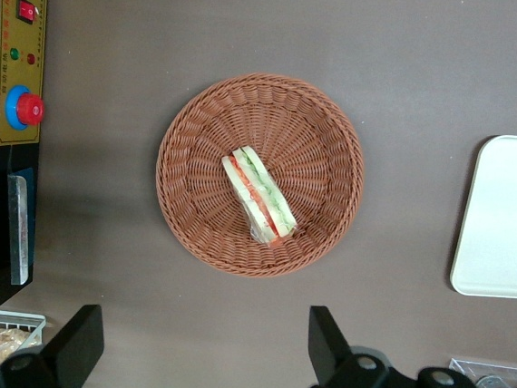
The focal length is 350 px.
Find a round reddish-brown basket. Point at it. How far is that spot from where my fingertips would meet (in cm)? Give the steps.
Where the fingertips would meet: pixel (208, 311), depth ≈ 16.3 cm
Round reddish-brown basket: pixel (180, 157), depth ≈ 52.8 cm
Forward = object depth - fingertip depth = 52.8 - 16.3 = 36.5 cm
Right of the fingertips ≈ -6.8 cm
Down from the fingertips ≈ -11.5 cm
Straight-line distance = sqrt(forward^2 + right^2 + down^2) = sqrt(36.5^2 + (-6.8)^2 + (-11.5)^2) = 38.9 cm
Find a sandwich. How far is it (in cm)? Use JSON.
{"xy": [259, 194], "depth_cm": 47.3}
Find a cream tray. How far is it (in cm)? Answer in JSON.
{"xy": [490, 217], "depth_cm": 55.9}
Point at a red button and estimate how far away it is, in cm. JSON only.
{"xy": [20, 109], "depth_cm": 45.0}
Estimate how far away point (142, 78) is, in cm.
52.4
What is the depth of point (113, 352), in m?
0.639
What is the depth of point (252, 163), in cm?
50.0
